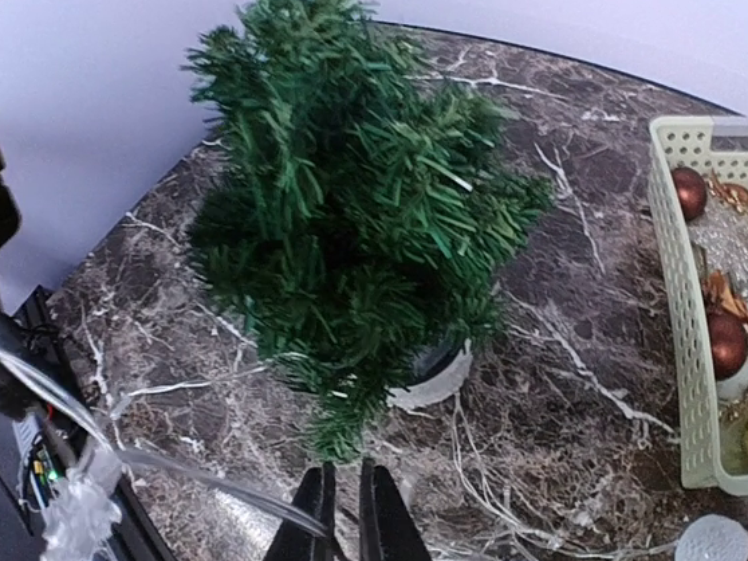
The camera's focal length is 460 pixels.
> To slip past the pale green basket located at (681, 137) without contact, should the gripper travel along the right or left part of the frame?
left
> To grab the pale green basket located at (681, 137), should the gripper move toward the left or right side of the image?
right
